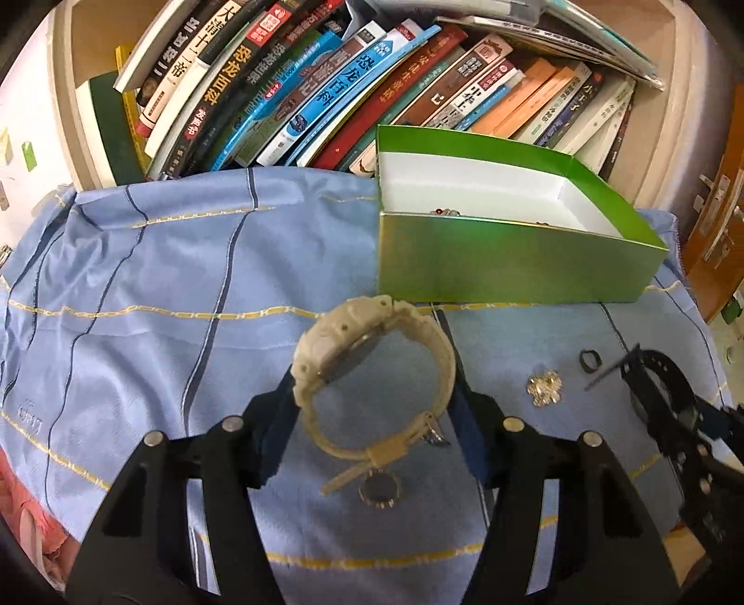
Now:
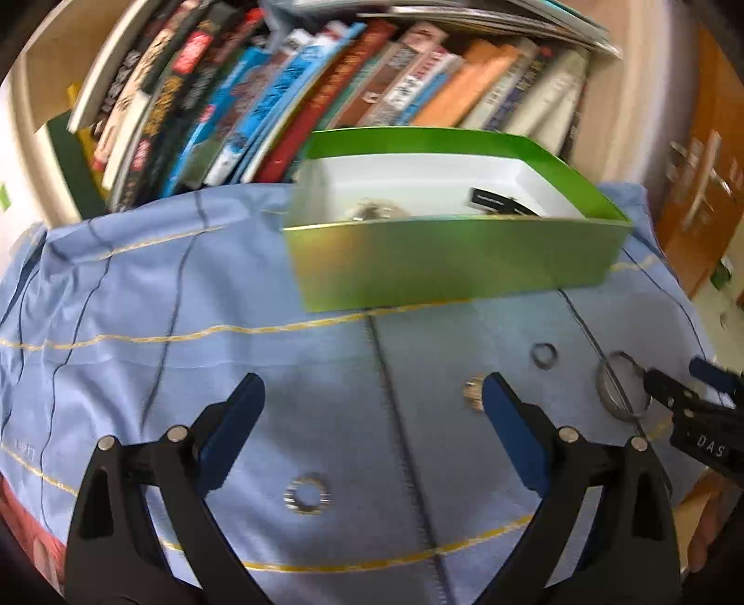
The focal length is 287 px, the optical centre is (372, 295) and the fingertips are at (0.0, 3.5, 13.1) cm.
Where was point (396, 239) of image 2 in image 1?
[469, 237]
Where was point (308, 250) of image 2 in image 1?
[394, 237]
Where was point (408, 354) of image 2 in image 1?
[474, 350]
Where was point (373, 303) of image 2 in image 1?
[442, 298]
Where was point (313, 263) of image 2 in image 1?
[396, 251]
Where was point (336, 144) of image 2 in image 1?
[404, 140]
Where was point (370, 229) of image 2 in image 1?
[450, 224]
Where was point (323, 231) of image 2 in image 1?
[412, 220]
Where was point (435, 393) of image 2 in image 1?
[498, 388]
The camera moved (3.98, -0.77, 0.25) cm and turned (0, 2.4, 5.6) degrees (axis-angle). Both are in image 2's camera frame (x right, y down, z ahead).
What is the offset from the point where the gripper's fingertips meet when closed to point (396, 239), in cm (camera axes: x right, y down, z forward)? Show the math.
In image 1: (469, 237)
Lens distortion: too large to triangulate
Depth by eye: about 15.6 cm
Right of the camera = (x - centre x) * depth / focal length = (396 - 372) * 15.6 / 287 = 1.3 cm
Down from the camera = (y - centre y) * depth / focal length = (239 - 295) * 15.6 / 287 = -3.0 cm
From the fingertips = (right, down, depth) - fingertips = (1.3, -3.0, 15.6) - (0.0, 3.5, 13.1) = (1.3, -6.5, 2.5) cm
Would the fingertips close on that exact spot? no
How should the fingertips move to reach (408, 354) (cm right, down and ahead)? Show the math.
In image 1: (474, 350)
Lens distortion: too large to triangulate
Depth by eye: about 17.4 cm
Right of the camera = (x - centre x) * depth / focal length = (408 - 372) * 17.4 / 287 = 2.2 cm
Down from the camera = (y - centre y) * depth / focal length = (354 - 295) * 17.4 / 287 = 3.6 cm
From the fingertips = (right, down, depth) - fingertips = (2.2, 3.6, 17.4) - (0.0, 3.5, 13.1) = (2.2, 0.1, 4.3) cm
Would the fingertips close on that exact spot? no
